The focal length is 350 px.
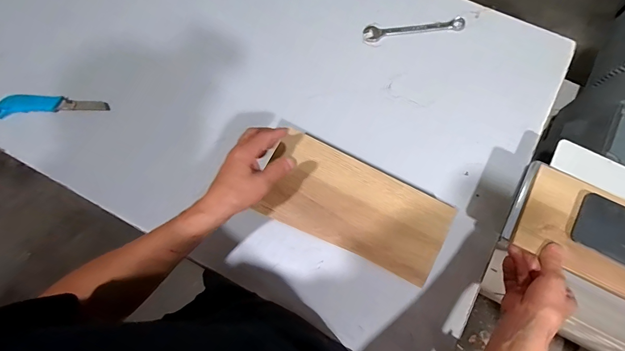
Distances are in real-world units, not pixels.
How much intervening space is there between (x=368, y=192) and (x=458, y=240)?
0.612 feet

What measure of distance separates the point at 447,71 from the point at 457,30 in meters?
0.091

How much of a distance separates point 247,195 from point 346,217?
0.556ft

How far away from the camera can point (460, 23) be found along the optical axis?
2.216ft

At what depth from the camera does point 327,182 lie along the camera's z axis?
0.554 m

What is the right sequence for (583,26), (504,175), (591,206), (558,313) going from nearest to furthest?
1. (558,313)
2. (591,206)
3. (504,175)
4. (583,26)

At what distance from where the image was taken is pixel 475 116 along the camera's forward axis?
63.9cm

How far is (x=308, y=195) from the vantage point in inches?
21.74

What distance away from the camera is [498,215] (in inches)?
23.00

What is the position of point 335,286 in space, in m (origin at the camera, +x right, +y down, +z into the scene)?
(0.040, 0.189, 0.587)

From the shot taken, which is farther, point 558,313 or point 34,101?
point 34,101

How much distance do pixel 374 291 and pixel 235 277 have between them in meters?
0.238

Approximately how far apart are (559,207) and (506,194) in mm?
109

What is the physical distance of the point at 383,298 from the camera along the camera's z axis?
1.851 ft

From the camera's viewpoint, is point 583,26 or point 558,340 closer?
point 558,340

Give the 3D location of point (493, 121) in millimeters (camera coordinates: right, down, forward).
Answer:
(337, -100, 630)

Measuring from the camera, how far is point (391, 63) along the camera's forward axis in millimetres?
677

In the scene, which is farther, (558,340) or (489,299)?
(558,340)

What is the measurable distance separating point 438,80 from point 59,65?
104.8 cm

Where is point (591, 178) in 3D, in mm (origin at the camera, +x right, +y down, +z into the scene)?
(445, 4, 532)

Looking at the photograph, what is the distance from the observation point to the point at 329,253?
0.596 m

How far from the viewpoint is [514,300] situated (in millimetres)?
441

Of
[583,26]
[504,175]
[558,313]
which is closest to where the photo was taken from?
[558,313]
